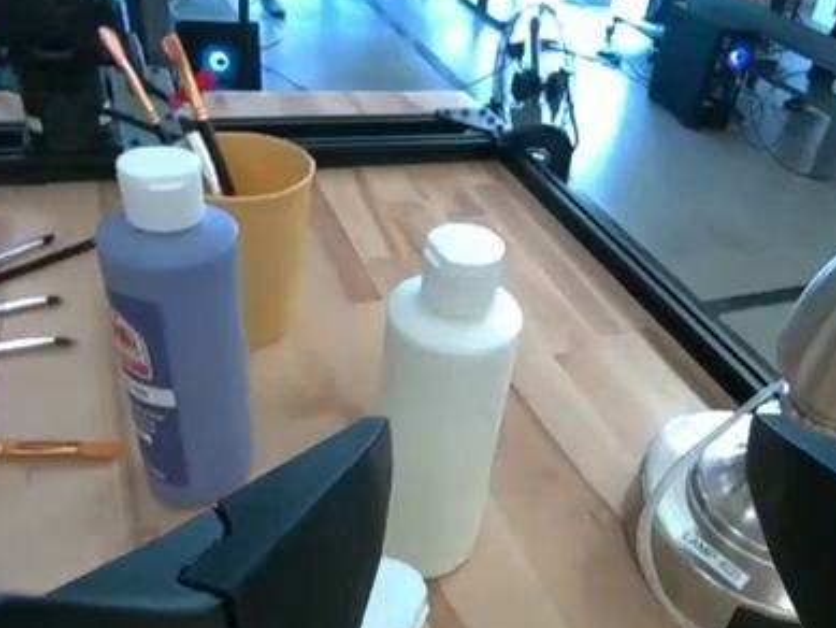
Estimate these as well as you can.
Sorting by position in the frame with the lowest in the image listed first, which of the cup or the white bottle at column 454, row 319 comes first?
The white bottle.
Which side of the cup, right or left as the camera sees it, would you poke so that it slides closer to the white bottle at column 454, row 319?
Left.
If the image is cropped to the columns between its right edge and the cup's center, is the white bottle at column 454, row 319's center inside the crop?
Yes.
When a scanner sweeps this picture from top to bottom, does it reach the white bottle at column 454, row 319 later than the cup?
Yes.
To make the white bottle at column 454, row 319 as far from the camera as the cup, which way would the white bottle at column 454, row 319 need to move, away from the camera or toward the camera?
Away from the camera.
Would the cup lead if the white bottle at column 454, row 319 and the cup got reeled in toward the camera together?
No.
